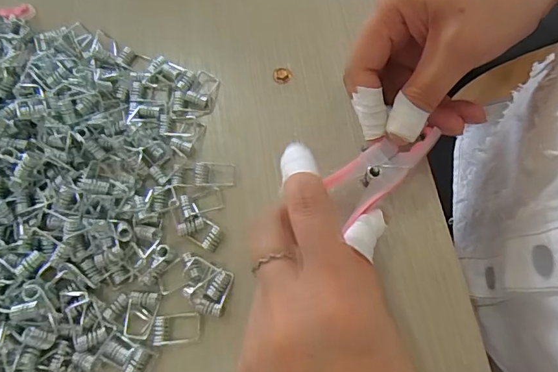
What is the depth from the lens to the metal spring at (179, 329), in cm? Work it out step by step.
Opposite edges: (150, 333), (202, 328)
Real span parallel to the image plane ≈ 2.7 cm
Span in the image = √((202 - 150)² + (333 - 328)²) = 52 px
Focal length ≈ 440 px
Distance from the camera = focal length · real span / span in the image = 440 · 2.7 / 52 = 22.8 cm
